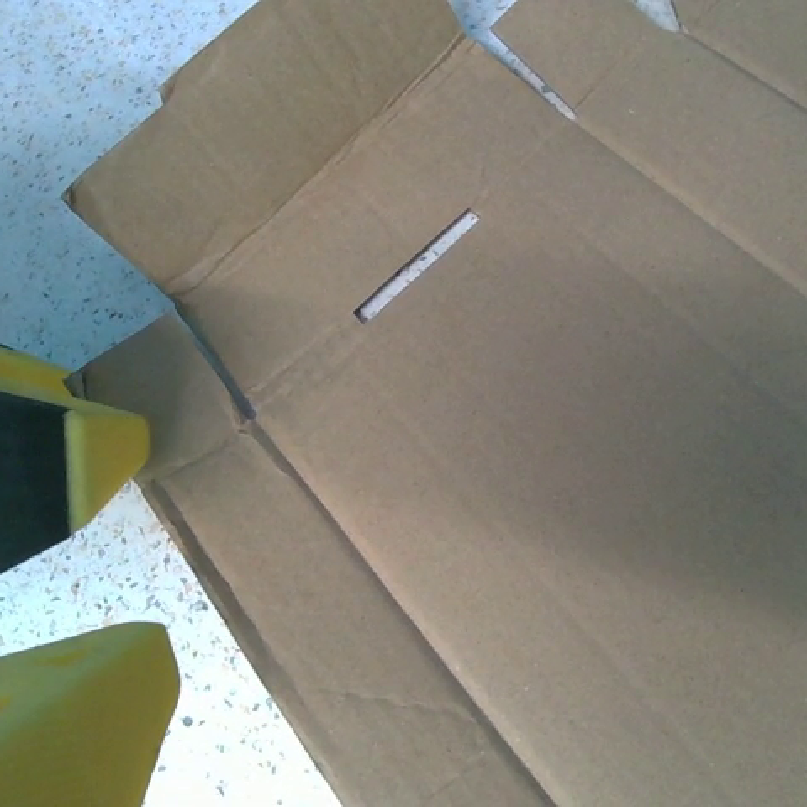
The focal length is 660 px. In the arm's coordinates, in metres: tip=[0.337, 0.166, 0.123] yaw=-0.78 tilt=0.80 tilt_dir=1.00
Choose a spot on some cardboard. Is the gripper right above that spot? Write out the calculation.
Cardboard: pixel (538, 533)
Where the gripper would land: (575, 642)
Error right in the image ≈ -0.010 m
Error up in the image ≈ 0.033 m
Image right, in the arm's axes = (cos(yaw), sin(yaw)) = (cos(-0.78), sin(-0.78)) = (0.711, -0.703)
Image up, in the arm's axes = (-sin(yaw), cos(yaw)) = (0.703, 0.711)
Move = error right * image right + error up * image up = -0.010 * (0.711, -0.703) + 0.033 * (0.703, 0.711) = (0.016, 0.030) m
Target = tip + move = (0.337, 0.166) + (0.016, 0.030) = (0.353, 0.196) m
Length of the move = sqrt(0.016^2 + 0.030^2) = 0.034 m
Lined up (within 0.02 m)? 0.034 >= 0.02, so no
